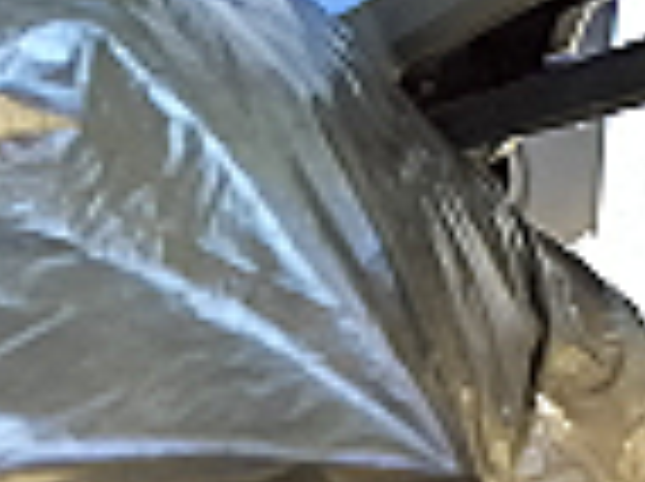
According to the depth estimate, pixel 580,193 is 618mm from the camera.
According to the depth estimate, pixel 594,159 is 613mm from the camera.
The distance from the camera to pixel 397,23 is 229mm.
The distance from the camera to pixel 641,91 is 195mm.
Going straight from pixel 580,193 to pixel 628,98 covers 451mm.
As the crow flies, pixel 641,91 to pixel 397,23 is 89mm.
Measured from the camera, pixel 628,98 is 197mm away.
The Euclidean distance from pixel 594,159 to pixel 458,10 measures 464mm.
